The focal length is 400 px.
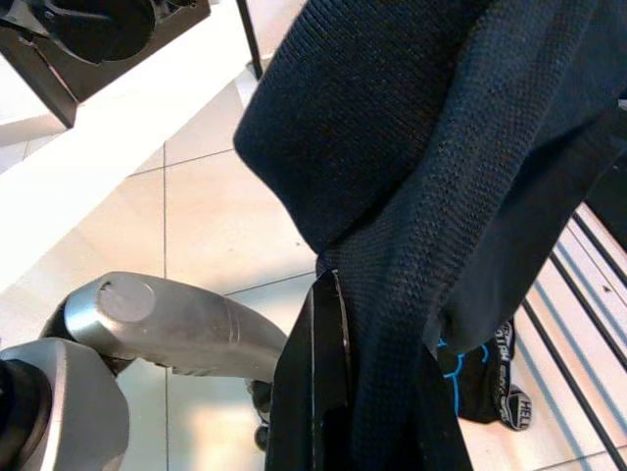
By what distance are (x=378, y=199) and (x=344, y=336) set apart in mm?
32

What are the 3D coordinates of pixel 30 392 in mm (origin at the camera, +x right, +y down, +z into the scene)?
(-192, 110, 269)

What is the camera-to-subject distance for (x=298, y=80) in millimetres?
81

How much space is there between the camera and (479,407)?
744 mm

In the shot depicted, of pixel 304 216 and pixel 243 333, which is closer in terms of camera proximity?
pixel 304 216

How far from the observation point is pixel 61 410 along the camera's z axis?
27.2 cm

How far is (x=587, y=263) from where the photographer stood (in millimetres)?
907

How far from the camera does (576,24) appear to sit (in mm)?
68

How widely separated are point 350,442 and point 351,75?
6.5cm

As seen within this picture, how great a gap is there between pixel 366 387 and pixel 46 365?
1.050ft

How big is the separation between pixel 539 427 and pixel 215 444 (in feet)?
2.095

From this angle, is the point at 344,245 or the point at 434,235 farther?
the point at 344,245

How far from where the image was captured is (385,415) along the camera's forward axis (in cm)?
6.1

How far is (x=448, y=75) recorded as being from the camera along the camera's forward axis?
2.79 inches

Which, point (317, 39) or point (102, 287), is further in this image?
point (102, 287)

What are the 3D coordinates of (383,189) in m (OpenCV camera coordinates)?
(0.015, -0.009, 0.087)

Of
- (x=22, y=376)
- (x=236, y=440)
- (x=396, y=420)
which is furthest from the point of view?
(x=236, y=440)

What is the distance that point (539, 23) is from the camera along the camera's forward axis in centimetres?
6.6

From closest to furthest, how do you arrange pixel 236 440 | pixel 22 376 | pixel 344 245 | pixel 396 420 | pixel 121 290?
pixel 396 420
pixel 344 245
pixel 22 376
pixel 121 290
pixel 236 440

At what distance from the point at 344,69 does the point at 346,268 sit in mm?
43

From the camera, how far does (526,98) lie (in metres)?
0.066

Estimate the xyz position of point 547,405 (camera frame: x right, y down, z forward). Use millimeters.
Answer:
(457, 341, 773)

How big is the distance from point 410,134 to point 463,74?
15mm
